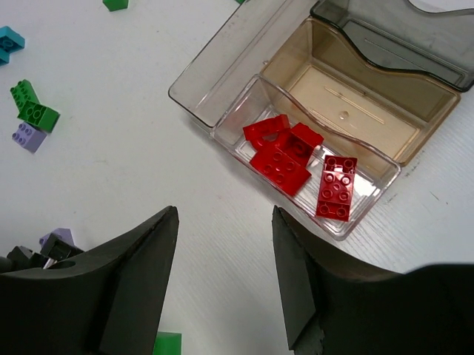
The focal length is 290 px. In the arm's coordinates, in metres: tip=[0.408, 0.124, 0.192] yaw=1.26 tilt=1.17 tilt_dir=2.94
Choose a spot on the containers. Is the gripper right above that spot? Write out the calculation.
Containers: pixel (222, 133)
Going straight down, the gripper lands at: (269, 240)
Gap right in the image ≈ -0.040 m
Gap up in the image ≈ 0.106 m
Image right, in the arm's axes = (cos(yaw), sin(yaw)) = (cos(1.26), sin(1.26)) = (0.306, 0.952)
Image up, in the arm's axes = (-sin(yaw), cos(yaw)) = (-0.952, 0.306)
Move = gap right × image right + gap up × image up = -0.040 × (0.306, 0.952) + 0.106 × (-0.952, 0.306) = (-0.113, -0.006) m
New position = tip + move = (0.408, 0.124) + (-0.113, -0.006) = (0.295, 0.118) m
Distance to move = √((-0.113)² + (-0.006)²) = 0.113 m
Lined up (within 0.02 m)? 0.113 ≥ 0.02, so no
